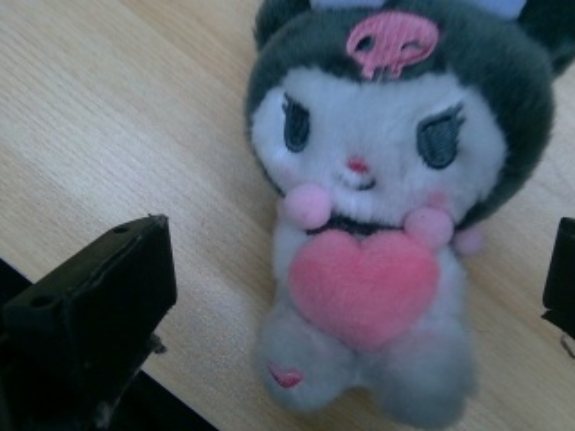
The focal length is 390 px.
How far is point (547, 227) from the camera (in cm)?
12.7
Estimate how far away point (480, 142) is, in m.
0.077
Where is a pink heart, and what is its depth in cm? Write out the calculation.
Location: (363, 282)
Endpoints: (303, 246), (420, 314)
Size in pixels = sqrt((420 - 303)**2 + (314 - 246)**2) = 135 px
Real size ~ 2.8 cm
Distance from the camera = focal length * real size / size in pixels = 390 * 2.8 / 135 = 8.1 cm
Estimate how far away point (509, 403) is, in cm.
12.9
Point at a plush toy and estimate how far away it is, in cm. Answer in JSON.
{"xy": [399, 101], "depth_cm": 7.7}
